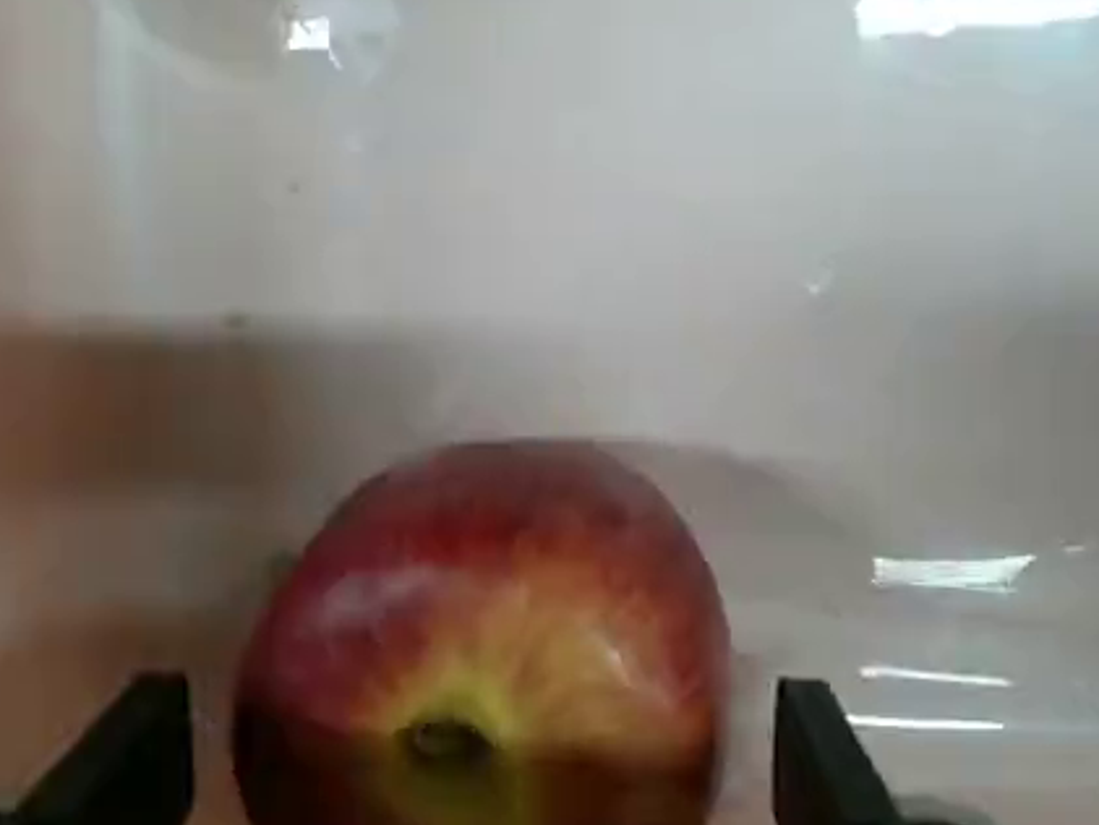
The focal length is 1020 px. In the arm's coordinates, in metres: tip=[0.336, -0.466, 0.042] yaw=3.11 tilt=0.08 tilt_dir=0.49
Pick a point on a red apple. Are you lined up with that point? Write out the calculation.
Red apple: pixel (486, 690)
Spot straight below the gripper: (488, 695)
Error right in the image ≈ 0.003 m
Error up in the image ≈ 0.011 m
Image right, in the arm's axes = (cos(yaw), sin(yaw)) = (cos(3.11), sin(3.11)) = (-1.000, 0.032)
Image up, in the arm's axes = (-sin(yaw), cos(yaw)) = (-0.032, -1.000)
Move = error right × image right + error up × image up = 0.003 × (-1.000, 0.032) + 0.011 × (-0.032, -1.000) = (-0.003, -0.011) m
Target = tip + move = (0.336, -0.466) + (-0.003, -0.011) = (0.333, -0.477) m
Distance to move = √((-0.003)² + (-0.011)²) = 0.011 m
Lined up (within 0.02 m)? 0.011 < 0.02, so yes
